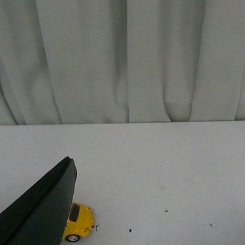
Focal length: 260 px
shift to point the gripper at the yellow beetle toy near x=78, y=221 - Left 0.10 m, down 0.23 m.
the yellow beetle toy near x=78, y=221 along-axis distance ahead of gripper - 0.13 m.
